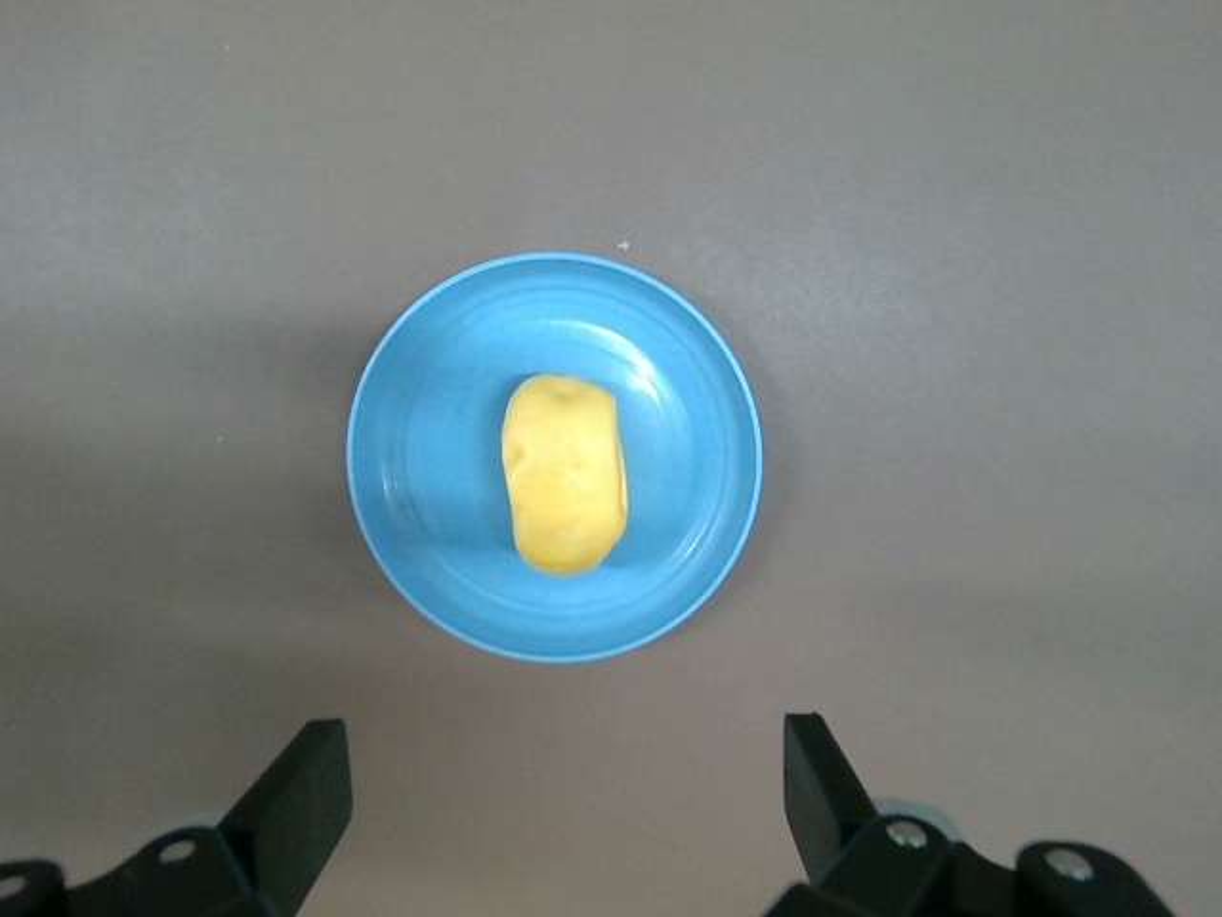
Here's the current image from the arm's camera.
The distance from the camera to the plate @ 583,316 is 35.0 cm.
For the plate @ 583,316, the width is 19.5 cm.
